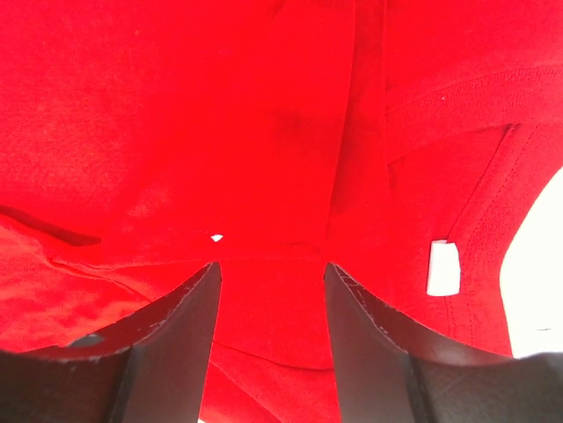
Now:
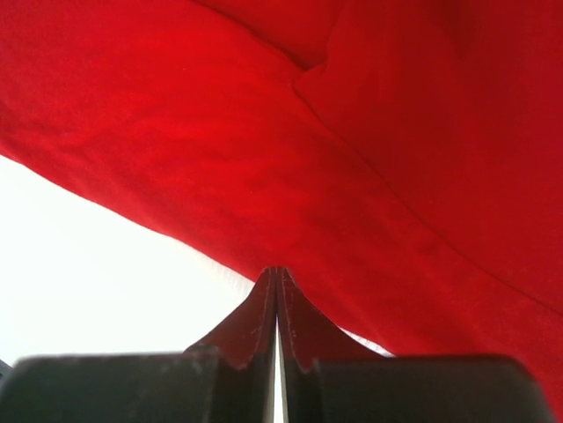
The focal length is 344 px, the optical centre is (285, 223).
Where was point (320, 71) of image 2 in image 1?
[90, 237]
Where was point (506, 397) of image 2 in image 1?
on the gripper
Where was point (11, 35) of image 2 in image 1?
out of view
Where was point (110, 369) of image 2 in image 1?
on the gripper
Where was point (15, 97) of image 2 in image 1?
out of view
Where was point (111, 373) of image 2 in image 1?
on the gripper
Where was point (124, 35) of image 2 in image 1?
out of view
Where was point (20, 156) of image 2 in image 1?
out of view
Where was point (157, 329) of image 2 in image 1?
out of view
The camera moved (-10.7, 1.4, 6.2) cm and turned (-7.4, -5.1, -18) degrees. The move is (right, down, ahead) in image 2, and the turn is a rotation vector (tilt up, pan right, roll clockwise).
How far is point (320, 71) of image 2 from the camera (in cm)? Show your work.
Same point in image 1: (90, 237)
Lens distortion: small
Without the rotation = (90, 237) rotated by (7.4, 5.1, 18) degrees = (138, 139)
Disparity in x = 138 - 320 = -182 px
Pixels from centre = 138 - 285 = -147 px
Depth = (focal length · move right - pixels from centre · move ahead) / disparity = (344 · (-10.7) - (-147) · 6.2) / (-182) = (-3680.8 - (-911.4)) / (-182) = -2769.4 / (-182) = 15.2 cm
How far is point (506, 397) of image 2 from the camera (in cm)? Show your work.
Same point in image 1: it moves with the camera, so can't triangulate
Depth by eye ≈ 3.5 cm
